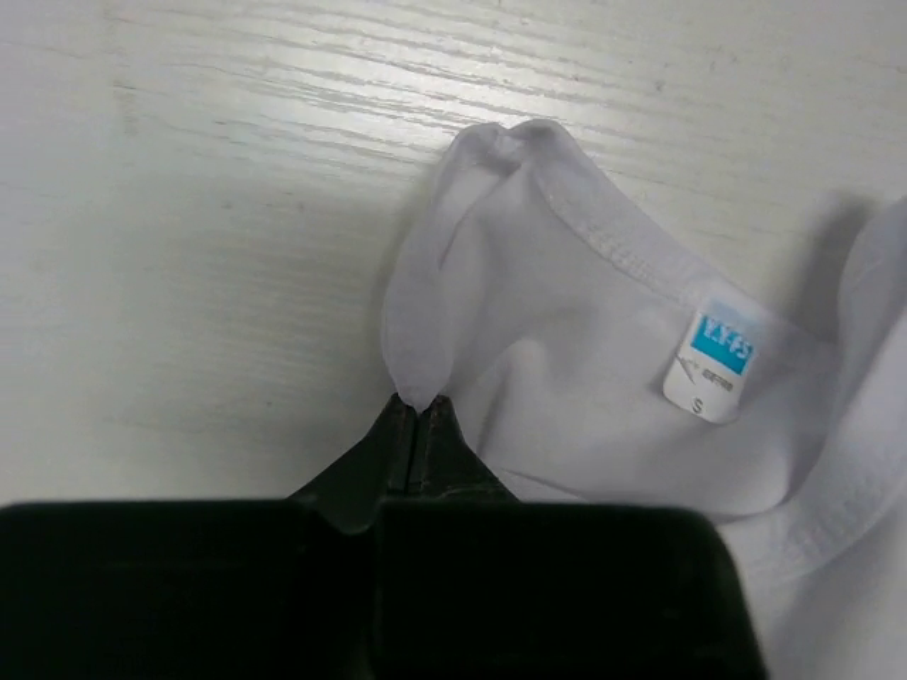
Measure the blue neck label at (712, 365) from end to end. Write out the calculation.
Real size ≈ 3.1 cm
Edge pixels: (692, 413), (737, 310)
Apparent size = √((737 − 692)² + (413 − 310)²) = 112 px
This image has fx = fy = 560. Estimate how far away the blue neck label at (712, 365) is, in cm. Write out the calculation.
Depth = focal length × real size ÷ apparent size = 560 × 3.1 ÷ 112 = 15.5 cm
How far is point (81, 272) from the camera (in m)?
0.14
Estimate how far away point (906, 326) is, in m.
0.14
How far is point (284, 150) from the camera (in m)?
0.14
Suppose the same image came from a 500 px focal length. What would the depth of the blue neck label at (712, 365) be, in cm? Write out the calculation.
Depth = focal length × real size ÷ apparent size = 500 × 3.1 ÷ 112 = 13.8 cm
